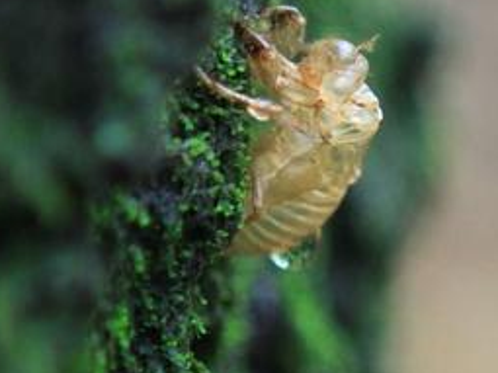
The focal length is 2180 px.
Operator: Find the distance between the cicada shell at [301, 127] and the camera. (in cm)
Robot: 24.8 cm
